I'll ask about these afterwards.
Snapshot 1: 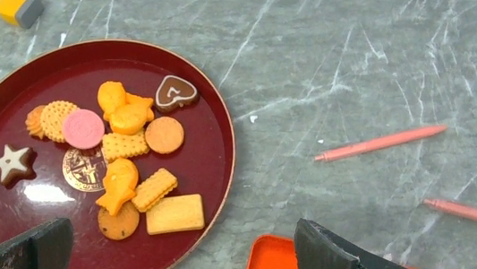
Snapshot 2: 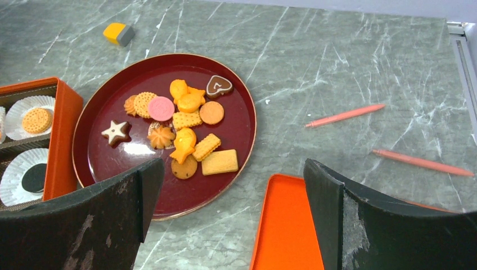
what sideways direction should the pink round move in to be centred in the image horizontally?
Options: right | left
right
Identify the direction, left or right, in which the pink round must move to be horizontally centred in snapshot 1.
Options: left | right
right
